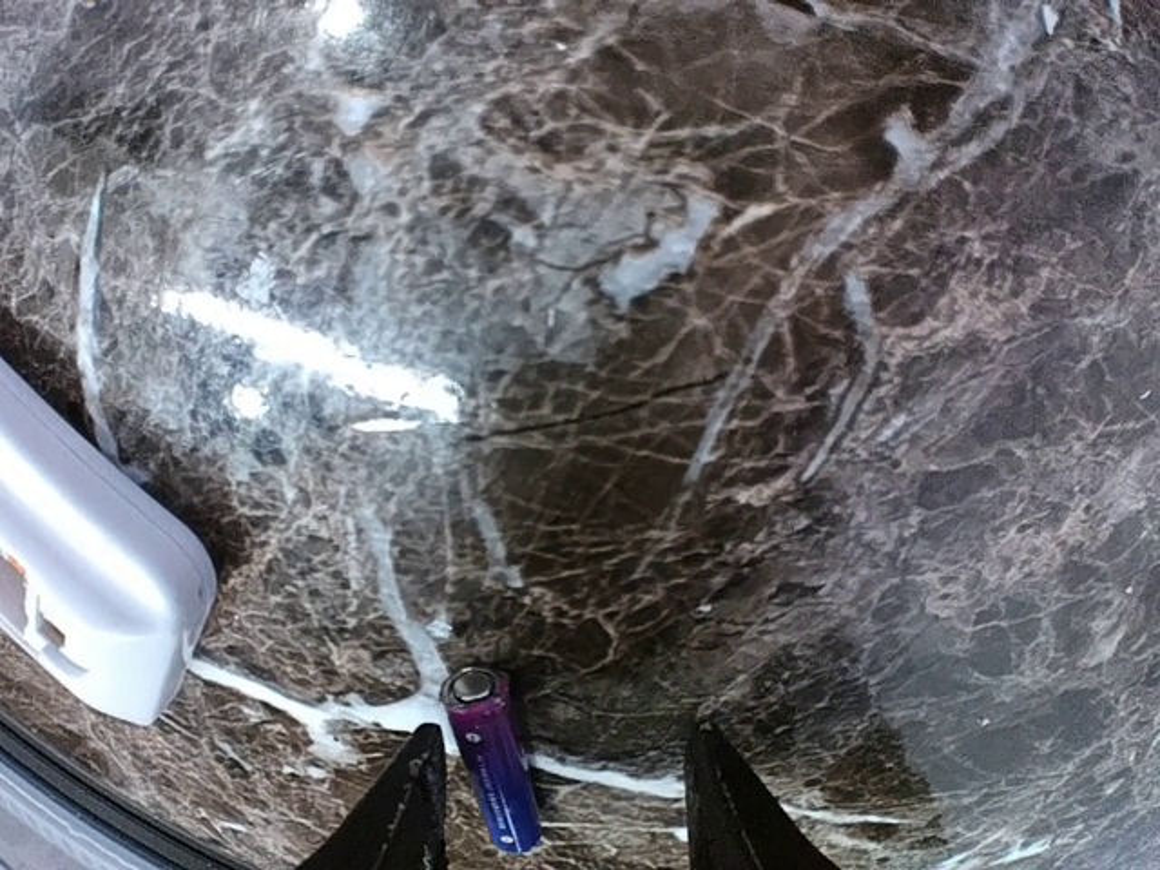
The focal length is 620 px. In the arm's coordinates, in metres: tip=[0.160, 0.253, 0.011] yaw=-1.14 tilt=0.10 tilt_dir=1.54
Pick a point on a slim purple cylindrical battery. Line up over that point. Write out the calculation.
Slim purple cylindrical battery: pixel (477, 693)
Going straight down, the gripper lands at: (567, 739)
Offset right in the picture ≈ -0.013 m
Offset up in the picture ≈ 0.015 m
Picture right, in the arm's axes = (cos(yaw), sin(yaw)) = (cos(-1.14), sin(-1.14)) = (0.418, -0.909)
Picture up, in the arm's axes = (-sin(yaw), cos(yaw)) = (0.909, 0.418)
Move = offset right · picture right + offset up · picture up = -0.013 · (0.418, -0.909) + 0.015 · (0.909, 0.418) = (0.008, 0.018) m
Goal = tip + move = (0.160, 0.253) + (0.008, 0.018) = (0.168, 0.271) m
Distance to move = √(0.008² + 0.018²) = 0.01970 m
Lined up before the move (within 0.02 m)? 0.01970 < 0.02, so yes
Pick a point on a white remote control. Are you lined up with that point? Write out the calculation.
White remote control: pixel (106, 580)
Going straight down, the gripper lands at: (567, 739)
Offset right in the picture ≈ -0.065 m
Offset up in the picture ≈ 0.039 m
Picture right, in the arm's axes = (cos(yaw), sin(yaw)) = (cos(-1.14), sin(-1.14)) = (0.418, -0.909)
Picture up, in the arm's axes = (-sin(yaw), cos(yaw)) = (0.909, 0.418)
Move = offset right · picture right + offset up · picture up = -0.065 · (0.418, -0.909) + 0.039 · (0.909, 0.418) = (0.008, 0.075) m
Goal = tip + move = (0.160, 0.253) + (0.008, 0.075) = (0.168, 0.328) m
Distance to move = √(0.008² + 0.075²) = 0.075 m
Lined up (within 0.02 m)? 0.075 ≥ 0.02, so no
